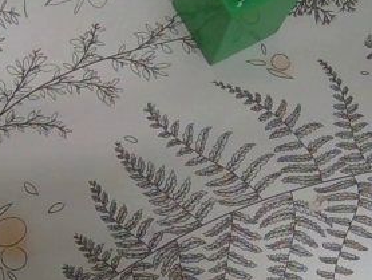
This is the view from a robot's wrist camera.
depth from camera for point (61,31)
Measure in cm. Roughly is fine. 21
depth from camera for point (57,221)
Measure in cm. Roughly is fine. 19
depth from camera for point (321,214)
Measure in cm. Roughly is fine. 20
